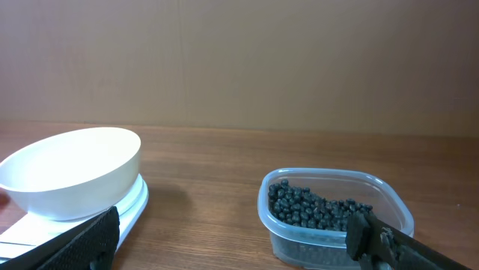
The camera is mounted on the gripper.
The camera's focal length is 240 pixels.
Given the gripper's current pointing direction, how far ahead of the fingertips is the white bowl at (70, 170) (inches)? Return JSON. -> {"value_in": 9.6}
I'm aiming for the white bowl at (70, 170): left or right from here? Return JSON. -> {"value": "left"}
